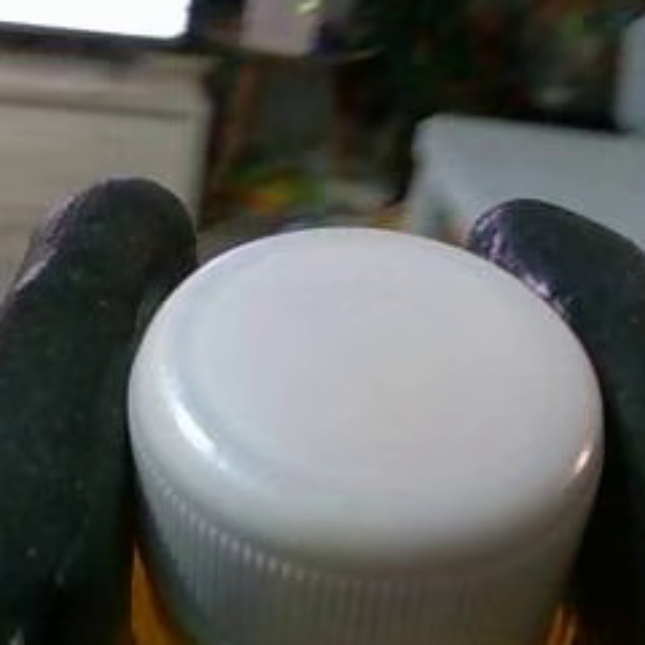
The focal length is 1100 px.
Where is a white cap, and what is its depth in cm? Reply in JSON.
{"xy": [366, 420], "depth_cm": 6.1}
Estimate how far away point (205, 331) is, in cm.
6.7
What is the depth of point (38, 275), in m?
0.076
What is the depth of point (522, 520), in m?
0.058
